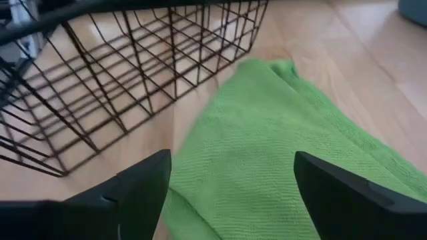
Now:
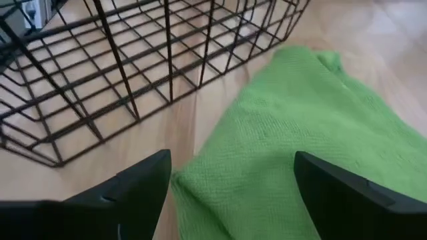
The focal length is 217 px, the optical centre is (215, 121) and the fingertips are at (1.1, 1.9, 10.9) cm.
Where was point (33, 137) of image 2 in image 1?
[41, 154]
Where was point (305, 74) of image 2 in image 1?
[261, 83]
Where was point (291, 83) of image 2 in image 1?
[250, 91]
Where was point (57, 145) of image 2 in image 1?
[61, 158]
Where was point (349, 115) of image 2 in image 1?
[297, 113]
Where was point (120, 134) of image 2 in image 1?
[112, 145]
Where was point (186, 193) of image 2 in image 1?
[171, 190]
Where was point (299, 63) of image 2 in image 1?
[256, 73]
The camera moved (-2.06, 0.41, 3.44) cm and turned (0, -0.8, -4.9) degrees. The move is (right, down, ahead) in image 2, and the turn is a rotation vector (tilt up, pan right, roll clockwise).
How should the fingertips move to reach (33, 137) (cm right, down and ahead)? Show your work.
In image 1: (41, 154)
Lens distortion: small, but the parallax is too slight for a reliable depth
Depth by eye: about 14.8 cm
Right of the camera: about -12.6 cm
Down from the camera: about 1.1 cm
Offset = (right, down, depth) - fingertips = (-12.6, 1.1, 14.8) - (1.1, 1.9, 10.9) = (-13.7, -0.8, 3.9) cm
Is that point where the fingertips would close? no
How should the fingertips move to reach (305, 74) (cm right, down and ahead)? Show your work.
In image 1: (261, 83)
Lens distortion: small
Corrected for the turn = (261, 83) rotated by (0, 0.8, 4.9) degrees = (267, 87)
Parallax in x = 267 - 305 = -38 px
Pixels from centre = 267 - 215 = 52 px
Depth = (focal length * move right - pixels from centre * move ahead) / parallax = (217 * (-2.06) - 52 * 3.44) / (-38) = (-447.02 - 178.88) / (-38) = -625.9 / (-38) = 16.5 cm
Right of the camera = (x - centre x) * depth / focal length = (305 - 215) * 16.5 / 217 = 6.8 cm
Down from the camera = (y - centre y) * depth / focal length = (74 - 121) * 16.5 / 217 = -3.6 cm
Offset = (right, down, depth) - fingertips = (6.8, -3.6, 16.5) - (1.1, 1.9, 10.9) = (5.7, -5.5, 5.6) cm
Is that point where the fingertips would close? no
